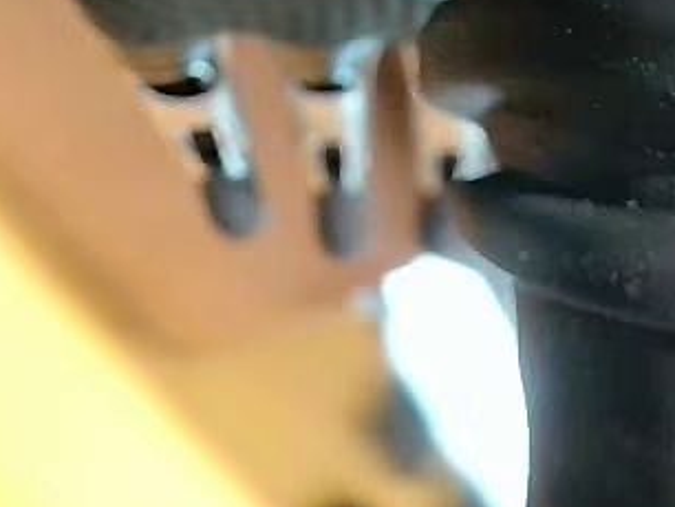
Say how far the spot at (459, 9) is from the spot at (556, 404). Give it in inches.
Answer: 1.8 inches
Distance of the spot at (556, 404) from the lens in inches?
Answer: 3.1 inches
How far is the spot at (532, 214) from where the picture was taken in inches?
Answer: 2.8 inches
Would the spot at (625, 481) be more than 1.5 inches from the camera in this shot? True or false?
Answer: true
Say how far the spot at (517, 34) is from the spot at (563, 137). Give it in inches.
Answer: 0.4 inches
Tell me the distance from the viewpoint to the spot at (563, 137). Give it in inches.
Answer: 2.7 inches
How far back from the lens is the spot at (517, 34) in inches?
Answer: 2.7 inches
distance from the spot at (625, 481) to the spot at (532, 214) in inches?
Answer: 1.3 inches
